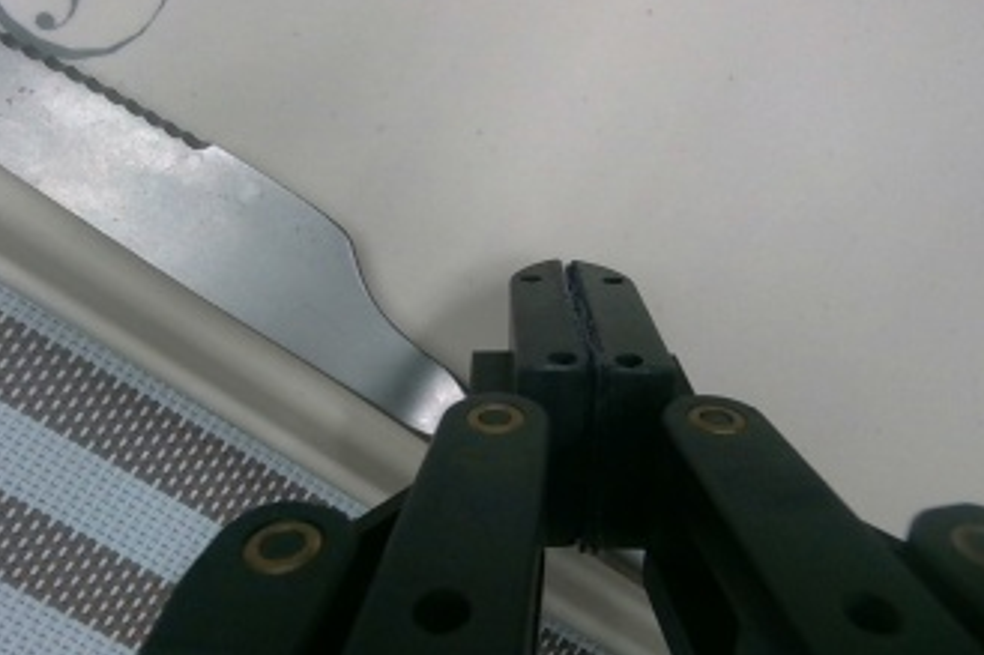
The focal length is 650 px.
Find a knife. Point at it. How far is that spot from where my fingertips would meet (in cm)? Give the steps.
Where the fingertips would meet: at (578, 355), depth ≈ 11.2 cm
Knife: at (207, 234), depth ≈ 10.2 cm
Ahead = object depth − fingertip depth = 10.2 − 11.2 = -1.0 cm
Right of the fingertips ≈ -5.9 cm
Down from the fingertips ≈ -1.9 cm
Straight-line distance = √(ahead² + right² + down²) = √((-1.0)² + (-5.9)² + (-1.9)²) = 6.3 cm
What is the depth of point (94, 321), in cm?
10.1
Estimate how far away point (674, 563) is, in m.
0.075
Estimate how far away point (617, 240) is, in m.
0.115
